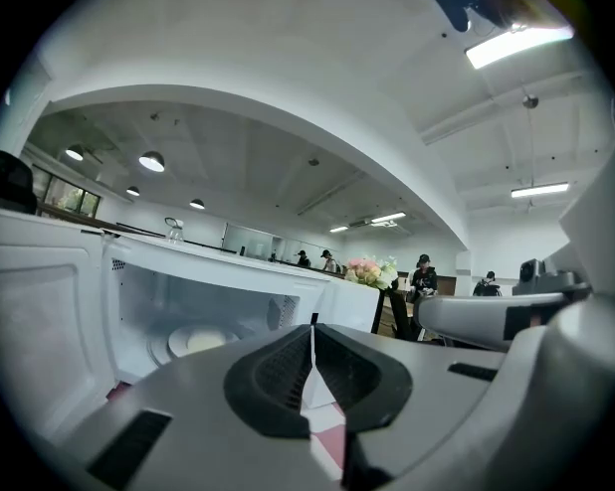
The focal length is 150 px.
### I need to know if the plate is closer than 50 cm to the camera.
yes

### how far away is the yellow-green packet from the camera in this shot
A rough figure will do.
no yellow-green packet in this image

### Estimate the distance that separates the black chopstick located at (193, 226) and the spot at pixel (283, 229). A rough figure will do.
can't see any black chopstick

